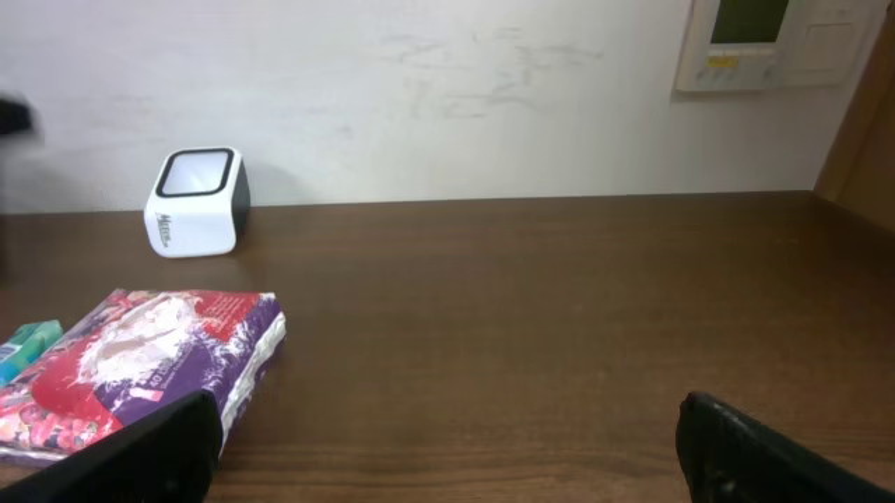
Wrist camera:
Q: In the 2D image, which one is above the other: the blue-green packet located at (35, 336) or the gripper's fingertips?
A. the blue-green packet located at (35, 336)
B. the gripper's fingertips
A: A
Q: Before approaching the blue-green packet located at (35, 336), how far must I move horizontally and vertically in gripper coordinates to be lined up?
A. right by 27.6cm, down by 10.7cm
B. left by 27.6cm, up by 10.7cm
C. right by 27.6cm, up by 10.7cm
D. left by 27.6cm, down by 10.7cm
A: D
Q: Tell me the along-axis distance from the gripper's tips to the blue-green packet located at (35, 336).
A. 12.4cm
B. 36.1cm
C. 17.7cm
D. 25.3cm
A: C
